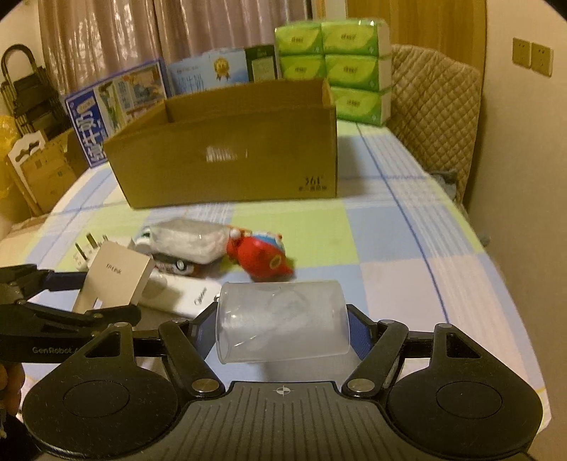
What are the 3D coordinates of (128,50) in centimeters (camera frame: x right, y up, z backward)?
(-94.9, 119.6, -108.9)

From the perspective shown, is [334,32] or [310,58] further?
[310,58]

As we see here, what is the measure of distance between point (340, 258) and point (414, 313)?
9.6cm

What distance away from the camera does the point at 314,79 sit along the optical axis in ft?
1.328

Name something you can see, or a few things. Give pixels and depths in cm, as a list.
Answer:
- checked blue-green tablecloth [407,227]: 29.3 cm

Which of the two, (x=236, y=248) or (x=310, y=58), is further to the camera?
(x=310, y=58)

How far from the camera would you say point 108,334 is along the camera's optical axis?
0.073m

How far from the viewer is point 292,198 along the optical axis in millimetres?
353

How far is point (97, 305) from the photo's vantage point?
0.195 meters

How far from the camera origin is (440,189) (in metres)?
0.345

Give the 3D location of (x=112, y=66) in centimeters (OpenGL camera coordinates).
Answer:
(-109.2, 114.7, -114.2)

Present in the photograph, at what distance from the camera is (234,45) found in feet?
3.789

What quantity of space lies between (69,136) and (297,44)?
1097mm

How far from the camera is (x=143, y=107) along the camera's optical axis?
1.742 feet

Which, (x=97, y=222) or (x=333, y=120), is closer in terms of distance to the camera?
(x=333, y=120)

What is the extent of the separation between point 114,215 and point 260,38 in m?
1.312

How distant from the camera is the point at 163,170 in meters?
0.333

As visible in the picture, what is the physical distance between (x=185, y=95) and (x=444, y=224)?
19.80 inches
